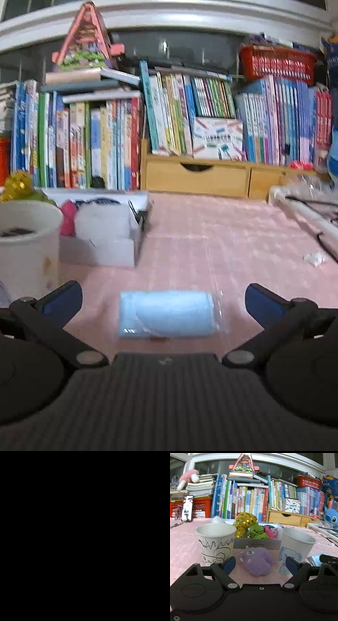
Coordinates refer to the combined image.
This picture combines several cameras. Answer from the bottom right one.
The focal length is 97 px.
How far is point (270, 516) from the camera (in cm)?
61.1
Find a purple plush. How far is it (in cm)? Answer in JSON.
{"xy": [257, 562], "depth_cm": 18.0}
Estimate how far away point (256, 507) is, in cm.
62.7
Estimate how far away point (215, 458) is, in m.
0.56
